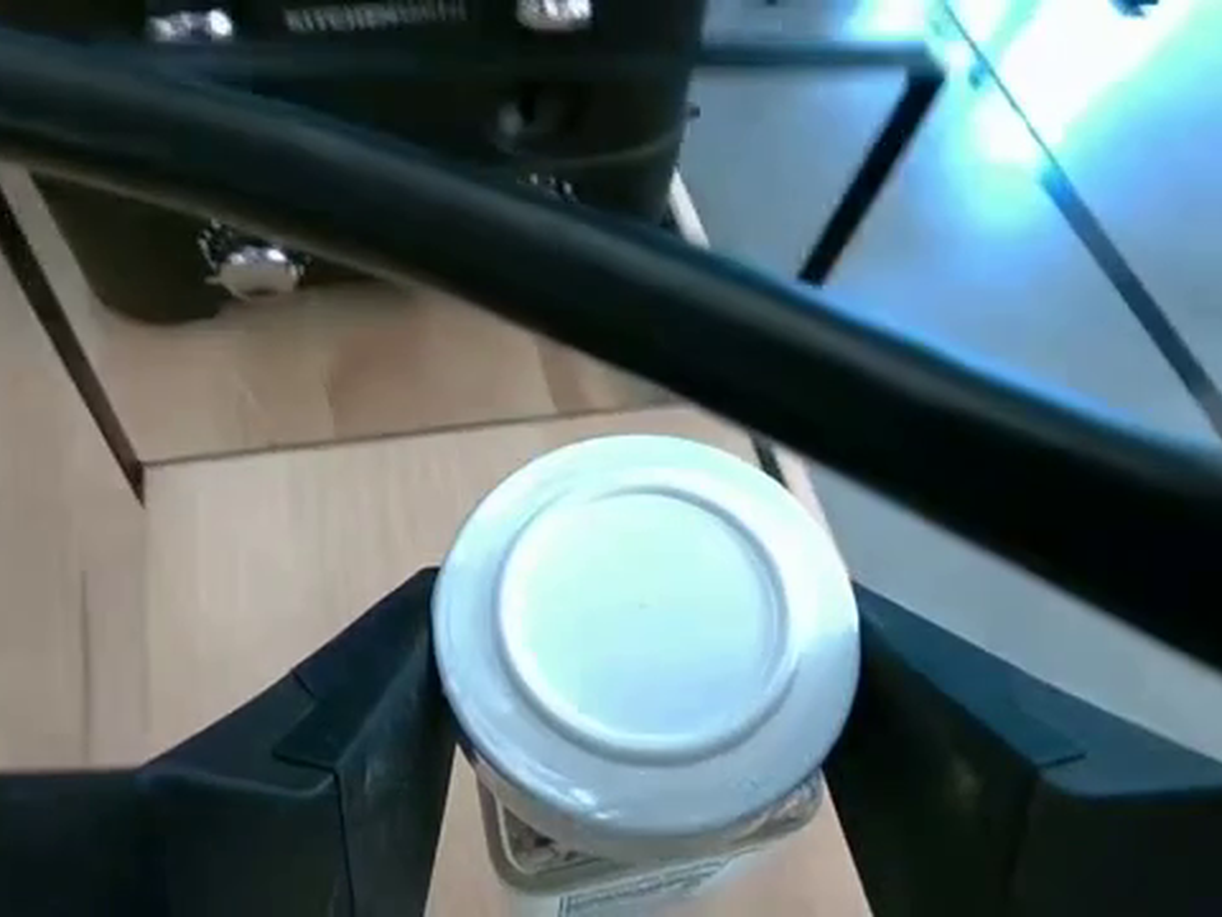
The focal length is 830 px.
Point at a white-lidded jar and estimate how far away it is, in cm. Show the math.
Position in the image: (647, 622)
Endpoints: (458, 718), (853, 609)
Span in the image = √((853 - 458)² + (718 - 609)²) = 410 px
Real span ≈ 4.3 cm
Depth = focal length × real span / span in the image = 830 × 4.3 / 410 = 8.7 cm
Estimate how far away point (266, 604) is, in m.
0.24
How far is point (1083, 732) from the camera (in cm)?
6.3
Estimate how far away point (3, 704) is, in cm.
25.4
